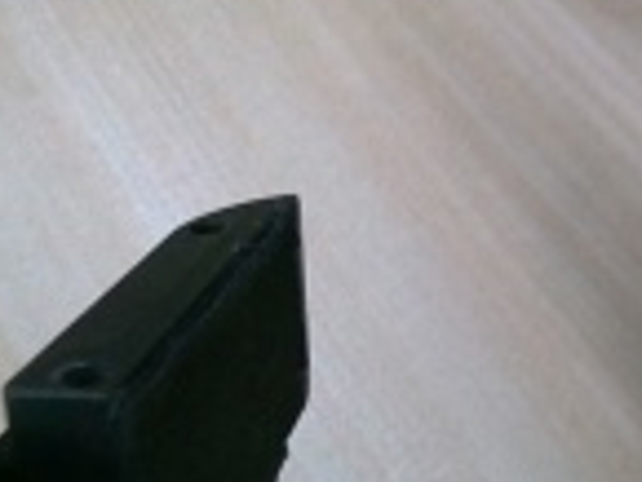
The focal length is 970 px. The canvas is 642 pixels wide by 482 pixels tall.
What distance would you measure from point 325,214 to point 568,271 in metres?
0.045

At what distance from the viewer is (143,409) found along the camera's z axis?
0.070 meters

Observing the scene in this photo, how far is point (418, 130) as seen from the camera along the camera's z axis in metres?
0.172

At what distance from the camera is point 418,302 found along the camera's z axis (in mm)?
169

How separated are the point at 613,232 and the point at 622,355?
0.021 m

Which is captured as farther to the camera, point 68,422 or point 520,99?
point 520,99

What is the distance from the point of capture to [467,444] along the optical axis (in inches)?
6.47

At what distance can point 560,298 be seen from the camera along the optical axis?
0.527 ft

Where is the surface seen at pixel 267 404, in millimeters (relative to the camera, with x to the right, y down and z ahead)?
(-4, 14, 88)

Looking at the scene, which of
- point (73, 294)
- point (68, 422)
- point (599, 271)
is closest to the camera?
point (68, 422)

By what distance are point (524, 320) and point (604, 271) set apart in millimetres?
16

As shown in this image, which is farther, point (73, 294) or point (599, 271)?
point (73, 294)

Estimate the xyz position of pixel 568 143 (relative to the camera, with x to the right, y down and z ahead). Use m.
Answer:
(0.043, -0.017, 0.162)

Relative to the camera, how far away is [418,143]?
172 millimetres

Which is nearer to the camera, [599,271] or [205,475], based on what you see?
[205,475]

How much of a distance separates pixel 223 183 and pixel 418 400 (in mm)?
53

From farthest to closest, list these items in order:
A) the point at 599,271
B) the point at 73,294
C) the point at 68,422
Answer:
1. the point at 73,294
2. the point at 599,271
3. the point at 68,422

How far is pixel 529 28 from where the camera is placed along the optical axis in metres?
0.166

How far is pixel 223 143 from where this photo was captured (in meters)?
0.185

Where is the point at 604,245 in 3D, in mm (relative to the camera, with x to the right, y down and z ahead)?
(48, 1, 159)

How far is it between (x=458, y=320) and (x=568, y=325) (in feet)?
0.063

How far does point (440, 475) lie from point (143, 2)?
0.104 metres

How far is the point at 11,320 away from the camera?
19.6 cm
